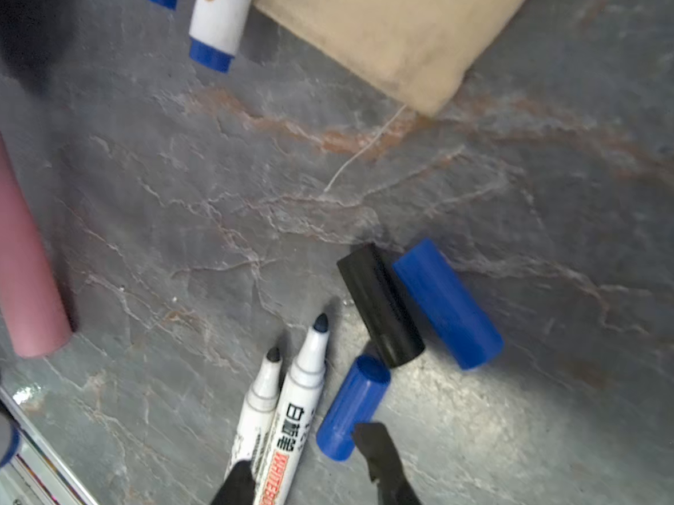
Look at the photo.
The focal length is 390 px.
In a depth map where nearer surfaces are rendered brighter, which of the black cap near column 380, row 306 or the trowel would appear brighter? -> The black cap.
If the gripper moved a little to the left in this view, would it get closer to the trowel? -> Yes.
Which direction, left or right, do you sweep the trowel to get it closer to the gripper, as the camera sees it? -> Right.
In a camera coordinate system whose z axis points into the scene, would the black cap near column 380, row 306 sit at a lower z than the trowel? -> Yes.
